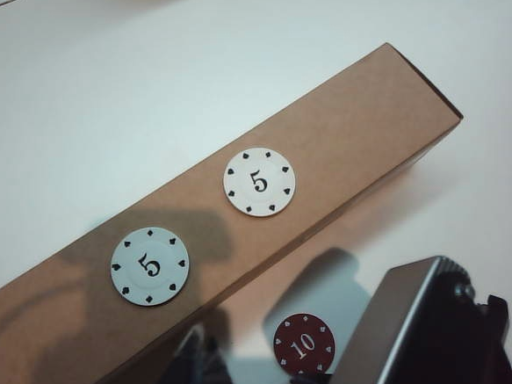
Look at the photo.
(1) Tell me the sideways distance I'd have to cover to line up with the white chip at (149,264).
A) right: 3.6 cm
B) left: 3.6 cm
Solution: B) left: 3.6 cm
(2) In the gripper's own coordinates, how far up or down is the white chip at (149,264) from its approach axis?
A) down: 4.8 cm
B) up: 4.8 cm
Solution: A) down: 4.8 cm
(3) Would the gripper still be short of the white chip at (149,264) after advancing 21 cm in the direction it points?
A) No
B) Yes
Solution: A) No
